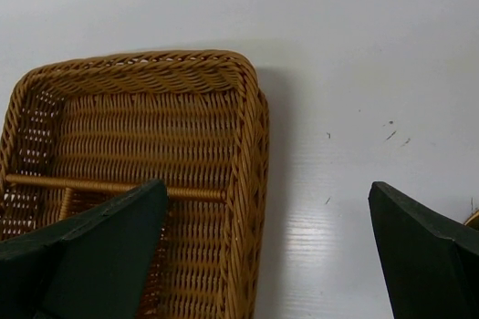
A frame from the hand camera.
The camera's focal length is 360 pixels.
1. how far ahead along the gripper direction is the wicker tray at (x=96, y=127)
About 19.5 cm
2. How far does the wicker tray sit to either side of the jaws?
Left 20.7 cm
